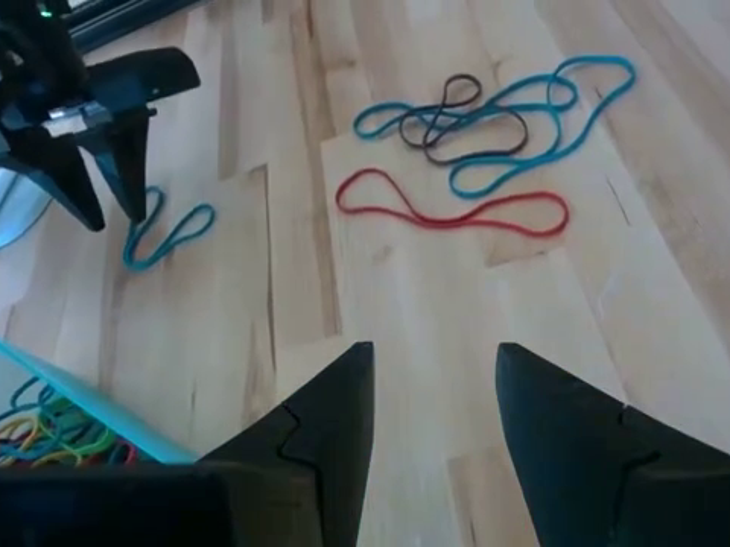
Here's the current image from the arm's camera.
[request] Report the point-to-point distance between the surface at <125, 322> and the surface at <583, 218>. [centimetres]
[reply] 30.5 cm
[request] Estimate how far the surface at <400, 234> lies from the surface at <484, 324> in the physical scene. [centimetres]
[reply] 7.9 cm
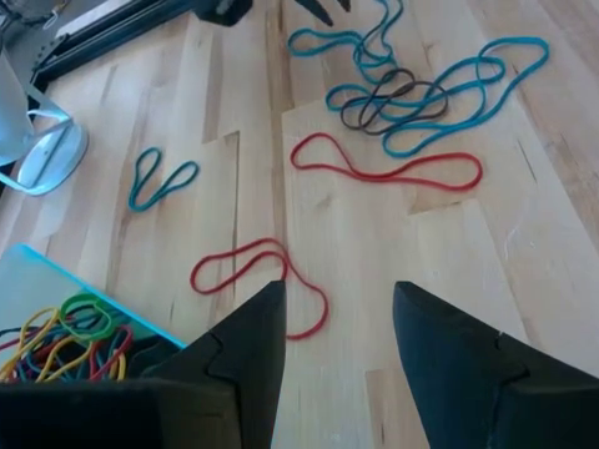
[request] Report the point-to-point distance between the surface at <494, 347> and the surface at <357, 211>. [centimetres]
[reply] 21.6 cm
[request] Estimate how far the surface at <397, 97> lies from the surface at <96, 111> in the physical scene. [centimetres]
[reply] 40.1 cm
